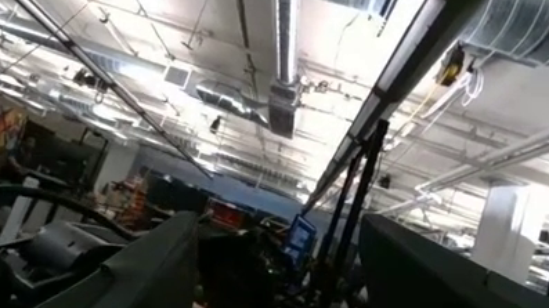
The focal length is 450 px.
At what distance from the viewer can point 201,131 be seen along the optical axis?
19.023 ft

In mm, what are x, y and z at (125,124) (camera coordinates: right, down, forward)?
(-1943, -375, 5691)

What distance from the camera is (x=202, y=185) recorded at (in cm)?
578.5

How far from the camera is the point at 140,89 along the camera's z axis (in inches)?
223.69

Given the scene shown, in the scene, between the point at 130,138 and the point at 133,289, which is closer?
the point at 133,289

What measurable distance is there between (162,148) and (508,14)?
172.74 inches

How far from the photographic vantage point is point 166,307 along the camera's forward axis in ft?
0.238

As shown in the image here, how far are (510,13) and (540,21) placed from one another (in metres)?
0.142

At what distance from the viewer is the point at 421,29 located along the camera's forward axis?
1.989 meters

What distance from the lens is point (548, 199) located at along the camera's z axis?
479.1 centimetres

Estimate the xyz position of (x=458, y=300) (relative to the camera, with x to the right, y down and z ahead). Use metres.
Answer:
(0.027, 0.022, 0.068)

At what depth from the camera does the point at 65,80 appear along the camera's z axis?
5.631 meters

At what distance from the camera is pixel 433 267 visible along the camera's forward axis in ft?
0.254

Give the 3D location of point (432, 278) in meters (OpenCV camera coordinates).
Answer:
(0.026, 0.020, 0.075)

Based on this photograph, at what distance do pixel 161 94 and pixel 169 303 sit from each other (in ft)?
19.155

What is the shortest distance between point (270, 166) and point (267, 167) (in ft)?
0.130

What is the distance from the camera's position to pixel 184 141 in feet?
19.029

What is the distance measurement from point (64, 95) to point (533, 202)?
220.54 inches

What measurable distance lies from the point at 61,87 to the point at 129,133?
1.051 m
